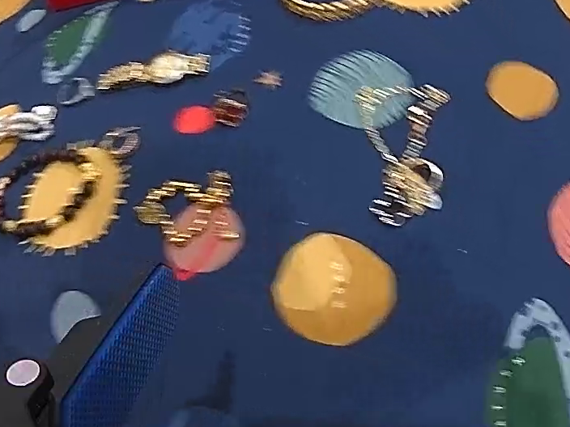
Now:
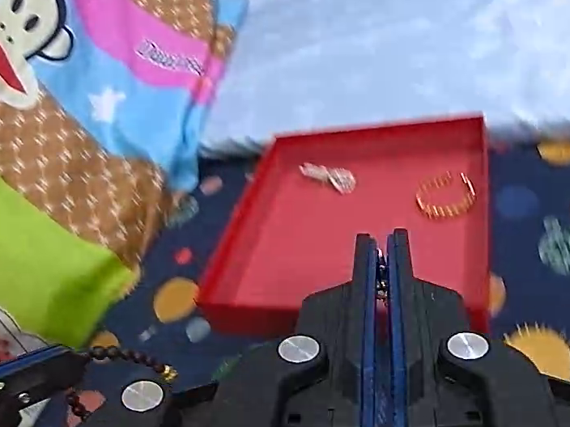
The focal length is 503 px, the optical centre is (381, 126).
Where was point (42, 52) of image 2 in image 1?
out of view
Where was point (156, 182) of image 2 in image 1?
out of view
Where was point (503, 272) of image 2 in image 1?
out of view
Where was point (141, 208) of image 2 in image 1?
out of view
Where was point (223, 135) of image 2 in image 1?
out of view
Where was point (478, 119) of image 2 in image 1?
out of view
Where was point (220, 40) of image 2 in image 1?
out of view
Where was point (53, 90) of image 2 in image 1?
out of view
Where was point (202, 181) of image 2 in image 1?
out of view
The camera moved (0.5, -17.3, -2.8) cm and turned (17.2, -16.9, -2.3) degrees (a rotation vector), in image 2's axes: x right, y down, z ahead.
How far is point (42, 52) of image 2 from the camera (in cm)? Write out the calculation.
Same point in image 1: out of view, so can't triangulate
Estimated depth ≈ 55.1 cm
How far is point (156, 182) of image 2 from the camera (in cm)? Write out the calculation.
Same point in image 1: out of view, so can't triangulate
Estimated depth ≈ 55.6 cm
